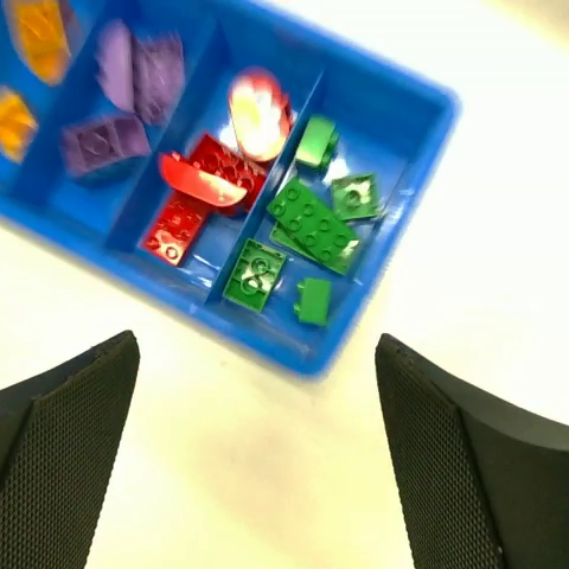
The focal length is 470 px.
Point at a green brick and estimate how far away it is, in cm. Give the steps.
Position in the image: (253, 281)
Opposite edges: (241, 304), (267, 247)
Size in the image = sqrt((267 - 241)^2 + (304 - 247)^2) = 63 px
Physical size: about 4.9 cm
Depth = focal length * physical size / size in the image = 470 * 4.9 / 63 = 36.6 cm
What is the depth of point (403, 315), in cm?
37.9
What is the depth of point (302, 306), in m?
0.353
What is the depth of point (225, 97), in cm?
37.8
